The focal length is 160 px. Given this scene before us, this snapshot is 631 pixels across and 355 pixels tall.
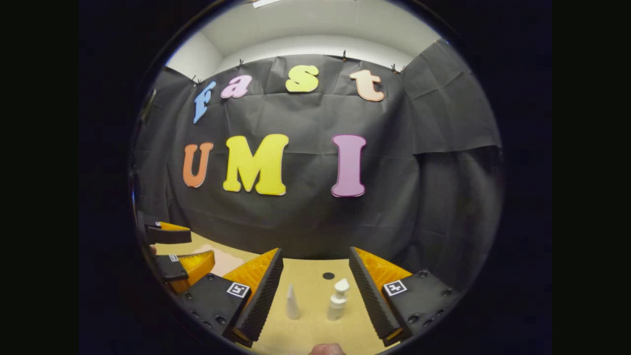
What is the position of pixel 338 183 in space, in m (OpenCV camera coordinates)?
(0.118, -0.049, 0.760)

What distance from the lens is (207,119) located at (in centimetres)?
80.0

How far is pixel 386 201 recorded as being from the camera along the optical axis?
2.576 feet

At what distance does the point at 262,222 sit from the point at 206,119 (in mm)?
865

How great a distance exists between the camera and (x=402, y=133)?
2.502ft

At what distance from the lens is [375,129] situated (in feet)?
2.41

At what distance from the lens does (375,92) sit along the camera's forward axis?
733 mm

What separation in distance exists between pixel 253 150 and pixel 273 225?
0.46 m

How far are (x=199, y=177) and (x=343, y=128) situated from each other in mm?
904

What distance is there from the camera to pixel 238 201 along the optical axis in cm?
80.0

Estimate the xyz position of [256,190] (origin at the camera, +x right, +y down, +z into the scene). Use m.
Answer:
(-0.297, -0.016, 0.795)

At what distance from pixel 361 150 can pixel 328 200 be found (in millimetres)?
326

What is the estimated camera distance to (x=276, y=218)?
0.80m

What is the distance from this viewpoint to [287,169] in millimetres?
779

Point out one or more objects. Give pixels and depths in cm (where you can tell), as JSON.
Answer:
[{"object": "pink case", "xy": [224, 260]}, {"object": "pump bottle", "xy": [338, 300], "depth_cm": 35.8}, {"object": "white cone-shaped tube", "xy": [292, 302]}]
